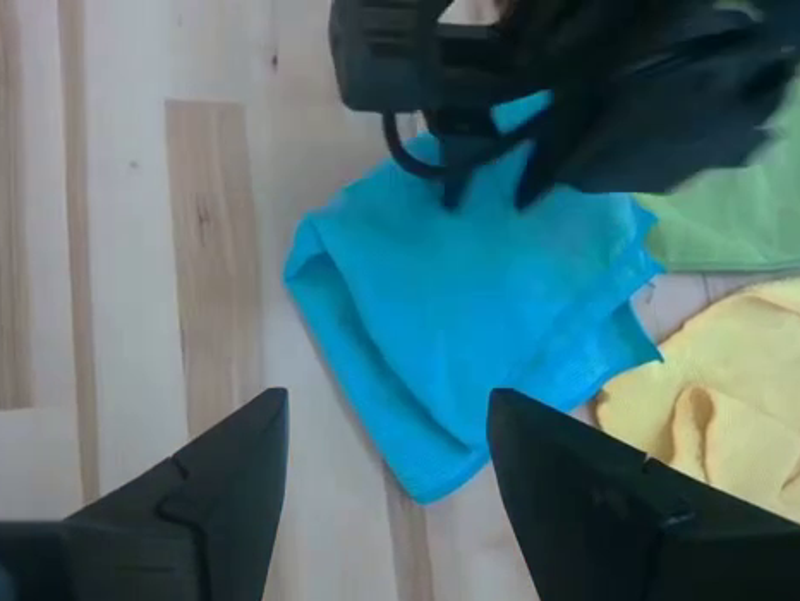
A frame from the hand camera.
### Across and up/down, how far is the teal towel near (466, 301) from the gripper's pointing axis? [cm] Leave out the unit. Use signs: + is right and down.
[5.3, 3.7]

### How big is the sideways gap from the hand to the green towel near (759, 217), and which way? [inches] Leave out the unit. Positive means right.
11.1

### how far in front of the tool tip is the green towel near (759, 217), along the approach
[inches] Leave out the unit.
11.3

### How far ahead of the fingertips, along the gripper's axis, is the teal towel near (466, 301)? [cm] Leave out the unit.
16.8

